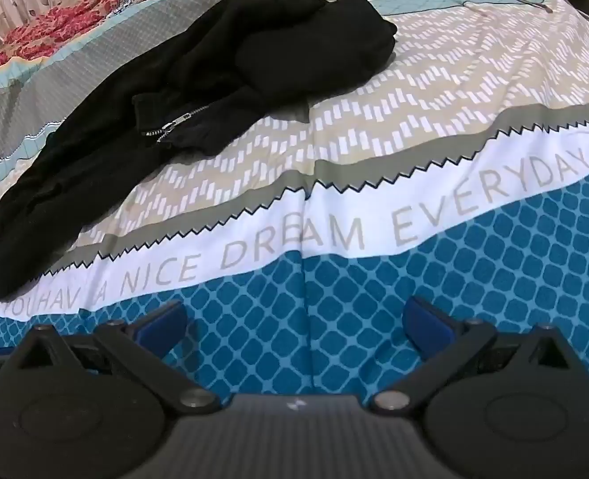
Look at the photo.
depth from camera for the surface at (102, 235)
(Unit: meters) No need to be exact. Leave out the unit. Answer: 0.23
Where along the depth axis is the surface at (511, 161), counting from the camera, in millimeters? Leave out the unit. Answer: 148
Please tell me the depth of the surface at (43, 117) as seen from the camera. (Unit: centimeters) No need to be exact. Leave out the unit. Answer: 51
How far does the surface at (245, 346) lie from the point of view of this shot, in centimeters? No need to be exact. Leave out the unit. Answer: 14
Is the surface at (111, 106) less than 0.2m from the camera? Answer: No.
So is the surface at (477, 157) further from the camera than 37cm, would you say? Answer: No.
